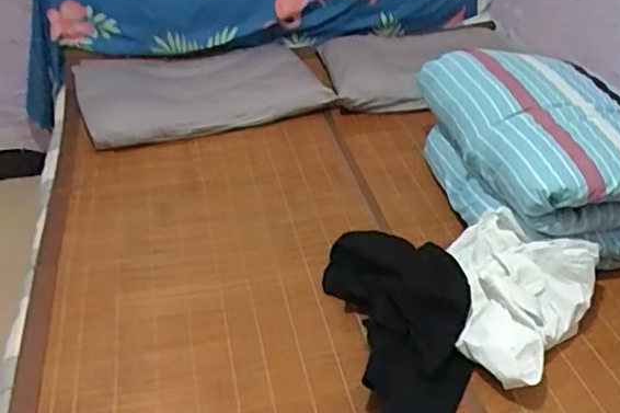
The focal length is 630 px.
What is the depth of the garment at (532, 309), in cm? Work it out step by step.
Opposite edges: (506, 207), (506, 389)
True size ~ 35.5 cm
Apparent size = 389 - 207 = 182 px
Depth = focal length * true size / apparent size = 630 * 35.5 / 182 = 122.9 cm
